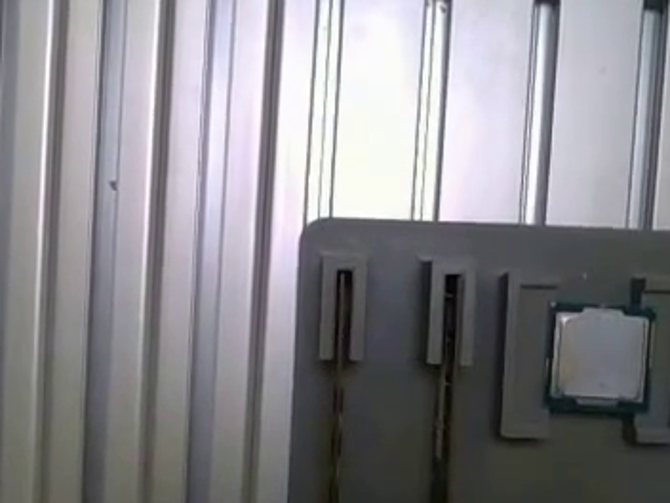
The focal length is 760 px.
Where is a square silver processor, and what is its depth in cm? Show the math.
Location: (602, 345)
Edges: (552, 353), (647, 359)
Apparent span = sqrt((647 - 552)^2 + (359 - 353)^2) = 95 px
Real span: about 3.3 cm
Distance = focal length * real span / apparent span = 760 * 3.3 / 95 = 26.4 cm
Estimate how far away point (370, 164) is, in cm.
27.4
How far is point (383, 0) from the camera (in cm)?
27.2
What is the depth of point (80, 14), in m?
0.275
